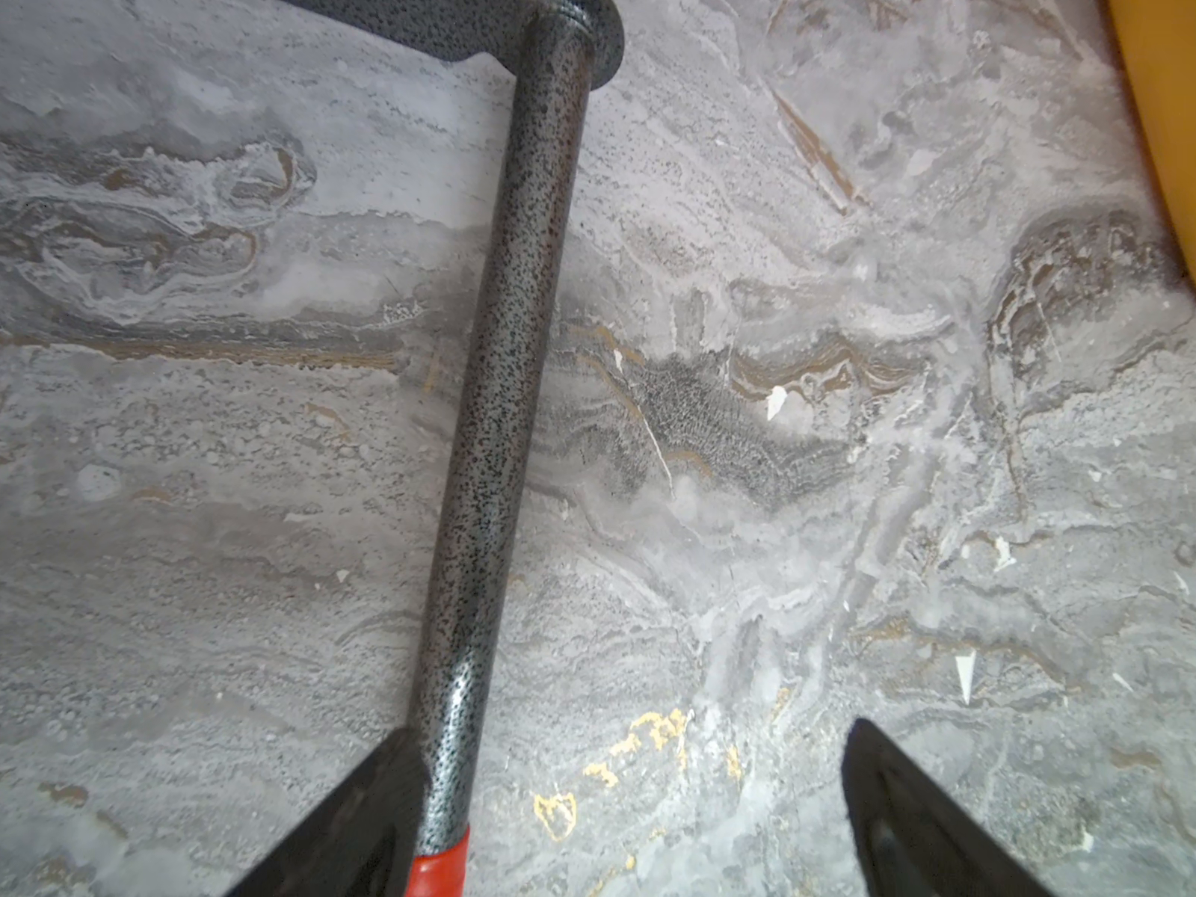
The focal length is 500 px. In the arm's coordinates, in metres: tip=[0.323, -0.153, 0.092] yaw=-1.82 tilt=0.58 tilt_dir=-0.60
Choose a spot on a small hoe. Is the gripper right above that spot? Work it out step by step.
Small hoe: pixel (501, 374)
Going straight down, the gripper lands at: (583, 633)
Gap right in the image ≈ -0.027 m
Gap up in the image ≈ 0.075 m
Image right, in the arm's axes = (cos(yaw), sin(yaw)) = (cos(-1.82), sin(-1.82)) = (-0.247, -0.969)
Image up, in the arm's axes = (-sin(yaw), cos(yaw)) = (0.969, -0.247)
Move = gap right · image right + gap up · image up = -0.027 · (-0.247, -0.969) + 0.075 · (0.969, -0.247) = (0.079, 0.008) m
Goal = tip + move = (0.323, -0.153) + (0.079, 0.008) = (0.402, -0.145) m
Length of the move = √(0.079² + 0.008²) = 0.079 m
Lined up (within 0.02 m)? 0.079 ≥ 0.02, so no
